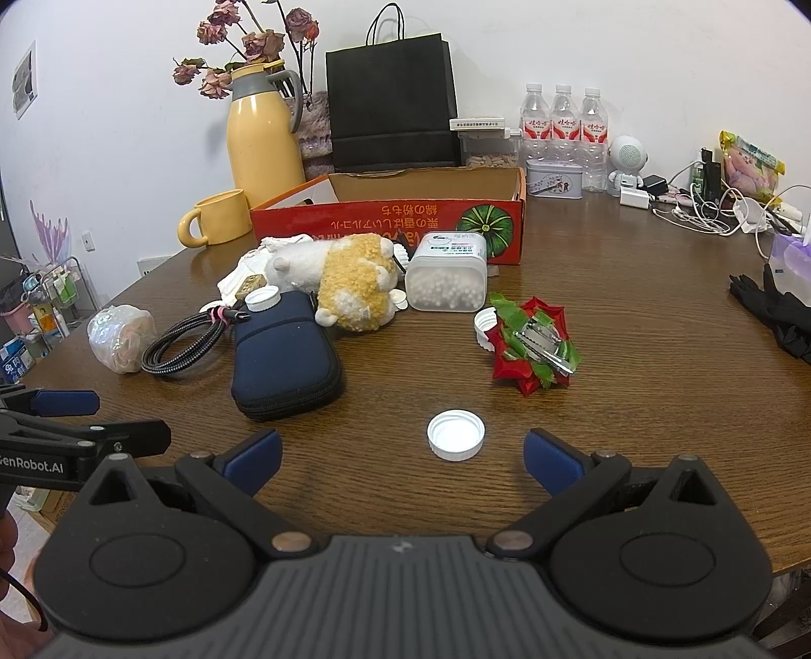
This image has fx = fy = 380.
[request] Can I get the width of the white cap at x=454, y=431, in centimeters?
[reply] 3.0
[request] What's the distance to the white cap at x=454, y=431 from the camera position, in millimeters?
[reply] 198
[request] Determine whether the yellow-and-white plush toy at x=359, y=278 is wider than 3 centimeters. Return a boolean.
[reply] True
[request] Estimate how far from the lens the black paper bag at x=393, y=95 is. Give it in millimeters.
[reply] 629
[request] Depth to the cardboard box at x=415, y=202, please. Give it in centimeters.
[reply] 37.2
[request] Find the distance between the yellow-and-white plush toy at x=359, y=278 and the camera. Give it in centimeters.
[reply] 27.7
